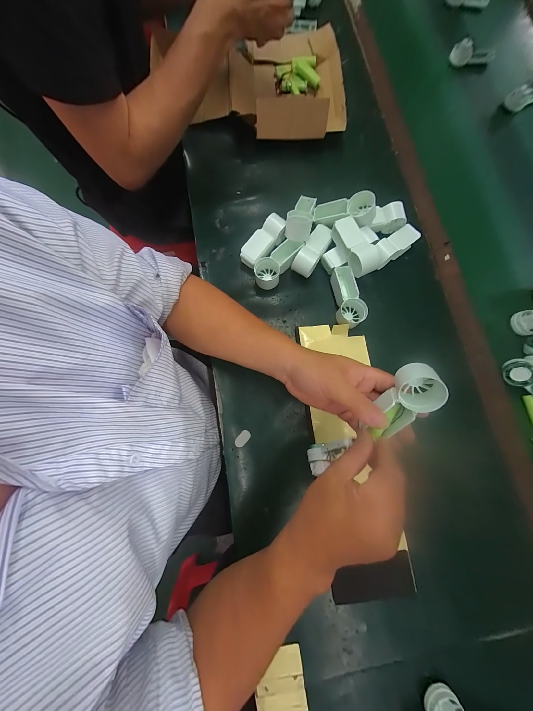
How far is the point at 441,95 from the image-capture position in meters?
0.617

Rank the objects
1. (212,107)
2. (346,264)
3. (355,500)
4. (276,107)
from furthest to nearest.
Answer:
(212,107) > (276,107) > (346,264) > (355,500)

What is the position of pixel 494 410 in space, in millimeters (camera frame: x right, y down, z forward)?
(375, 90, 396)

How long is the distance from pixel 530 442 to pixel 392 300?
296mm

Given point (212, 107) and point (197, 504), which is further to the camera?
point (212, 107)

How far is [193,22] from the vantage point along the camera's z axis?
1.041 ft

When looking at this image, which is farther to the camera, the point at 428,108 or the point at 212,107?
the point at 428,108

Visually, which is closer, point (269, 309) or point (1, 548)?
point (1, 548)

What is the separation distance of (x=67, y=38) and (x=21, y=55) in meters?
0.058

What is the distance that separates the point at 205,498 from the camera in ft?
1.196

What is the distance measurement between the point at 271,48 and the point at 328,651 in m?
1.034

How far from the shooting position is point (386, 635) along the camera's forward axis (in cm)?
30.0

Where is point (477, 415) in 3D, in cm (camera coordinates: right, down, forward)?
(35.9, 10.2, 41.0)

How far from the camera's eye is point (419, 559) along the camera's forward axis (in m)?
0.360

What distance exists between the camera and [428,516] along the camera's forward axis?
0.397m

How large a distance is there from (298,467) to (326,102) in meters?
0.603

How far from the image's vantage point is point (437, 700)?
0.279 meters

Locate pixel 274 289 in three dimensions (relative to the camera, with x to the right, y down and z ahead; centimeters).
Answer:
(1.3, -10.9, 40.1)

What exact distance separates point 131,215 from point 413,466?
0.728 meters

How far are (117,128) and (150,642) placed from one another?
0.597m

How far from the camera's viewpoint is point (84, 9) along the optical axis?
0.249 meters

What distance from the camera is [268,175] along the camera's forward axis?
454 millimetres

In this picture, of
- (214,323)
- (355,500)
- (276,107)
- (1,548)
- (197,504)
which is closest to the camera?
(1,548)
